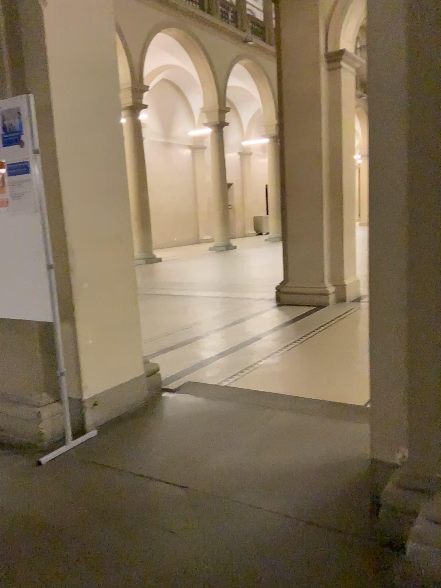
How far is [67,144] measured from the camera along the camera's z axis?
3.02 metres

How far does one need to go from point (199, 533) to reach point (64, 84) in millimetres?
2450

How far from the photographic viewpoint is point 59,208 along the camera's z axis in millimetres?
2935

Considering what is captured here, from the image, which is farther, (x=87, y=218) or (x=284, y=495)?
(x=87, y=218)

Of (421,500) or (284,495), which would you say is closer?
(421,500)

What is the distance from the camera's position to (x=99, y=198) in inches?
126

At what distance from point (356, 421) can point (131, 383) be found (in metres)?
1.45

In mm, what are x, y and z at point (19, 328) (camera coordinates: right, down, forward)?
(-1238, 214, 3268)

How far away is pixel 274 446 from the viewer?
9.49 feet

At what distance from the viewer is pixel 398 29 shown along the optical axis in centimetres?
194

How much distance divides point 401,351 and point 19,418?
2.31 m

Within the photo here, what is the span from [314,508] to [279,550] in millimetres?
327

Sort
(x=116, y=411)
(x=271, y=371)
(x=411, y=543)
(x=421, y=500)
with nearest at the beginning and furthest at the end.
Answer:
(x=411, y=543) → (x=421, y=500) → (x=116, y=411) → (x=271, y=371)

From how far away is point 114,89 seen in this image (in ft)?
10.7

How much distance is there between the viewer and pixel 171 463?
276 centimetres

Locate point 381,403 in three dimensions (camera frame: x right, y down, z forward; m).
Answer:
(0.68, 0.46, 2.23)

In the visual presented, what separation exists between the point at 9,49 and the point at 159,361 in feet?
8.24

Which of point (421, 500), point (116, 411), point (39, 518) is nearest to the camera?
point (421, 500)

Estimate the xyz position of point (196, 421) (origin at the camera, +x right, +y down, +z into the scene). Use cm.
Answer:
(-15, 79, 330)

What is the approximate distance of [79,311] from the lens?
312 centimetres

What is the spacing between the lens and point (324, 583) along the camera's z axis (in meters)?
1.82

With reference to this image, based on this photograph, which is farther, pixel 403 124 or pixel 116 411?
pixel 116 411

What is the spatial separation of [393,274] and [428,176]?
1.34ft
